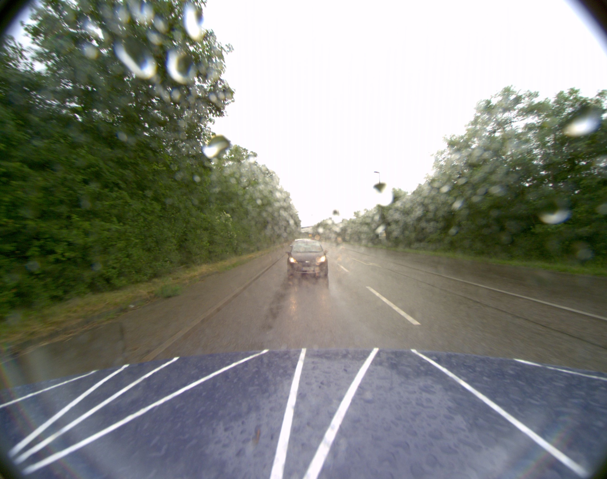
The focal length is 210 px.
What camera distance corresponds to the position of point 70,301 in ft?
14.9

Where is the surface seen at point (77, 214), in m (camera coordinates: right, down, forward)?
(-5.64, -0.68, 5.30)

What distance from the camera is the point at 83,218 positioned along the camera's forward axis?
5.01 m

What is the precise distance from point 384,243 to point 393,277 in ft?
75.5

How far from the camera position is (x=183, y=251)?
9.79 meters

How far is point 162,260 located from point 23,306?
362cm

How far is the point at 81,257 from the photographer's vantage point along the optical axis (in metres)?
5.00

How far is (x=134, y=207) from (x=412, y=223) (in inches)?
945

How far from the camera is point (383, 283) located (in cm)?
753

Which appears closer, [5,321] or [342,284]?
[5,321]

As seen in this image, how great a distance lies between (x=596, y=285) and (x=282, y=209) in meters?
39.0

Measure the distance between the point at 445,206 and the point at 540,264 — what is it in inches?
305

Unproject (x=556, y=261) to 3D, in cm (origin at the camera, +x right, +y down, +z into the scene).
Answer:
(1070, 85, 906)

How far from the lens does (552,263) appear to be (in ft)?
30.7

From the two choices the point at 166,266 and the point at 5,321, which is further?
the point at 166,266

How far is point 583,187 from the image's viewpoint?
8.05 m

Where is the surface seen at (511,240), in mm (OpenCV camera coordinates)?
(12587, -110, 12982)

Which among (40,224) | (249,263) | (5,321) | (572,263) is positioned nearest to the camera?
(5,321)

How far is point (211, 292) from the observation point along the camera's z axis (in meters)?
6.89

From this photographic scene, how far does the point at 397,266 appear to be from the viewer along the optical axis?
11559 millimetres

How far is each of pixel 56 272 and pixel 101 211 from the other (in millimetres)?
1606

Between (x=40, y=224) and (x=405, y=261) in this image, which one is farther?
(x=405, y=261)

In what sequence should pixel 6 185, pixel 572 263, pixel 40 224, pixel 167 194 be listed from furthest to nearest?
pixel 572 263 > pixel 167 194 > pixel 40 224 > pixel 6 185
